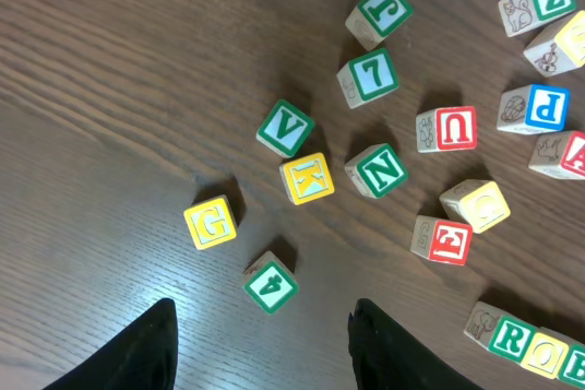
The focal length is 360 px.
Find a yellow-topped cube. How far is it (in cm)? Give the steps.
Pixel: (209, 216)
Opposite edges: (203, 203), (218, 244)
Apparent size = √((218 - 203)² + (244 - 203)²) = 44 px
Real size ≈ 3.1 cm
Distance = focal length · real size / apparent size = 360 · 3.1 / 44 = 25.4 cm
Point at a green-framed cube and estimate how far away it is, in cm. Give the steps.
Pixel: (286, 128)
Opposite edges: (272, 150), (298, 110)
Apparent size = √((298 - 272)² + (150 - 110)²) = 48 px
Real size ≈ 3.3 cm
Distance = focal length · real size / apparent size = 360 · 3.3 / 48 = 24.8 cm
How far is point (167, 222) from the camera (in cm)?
27.7
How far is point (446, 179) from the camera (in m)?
0.285
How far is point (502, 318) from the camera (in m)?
0.265
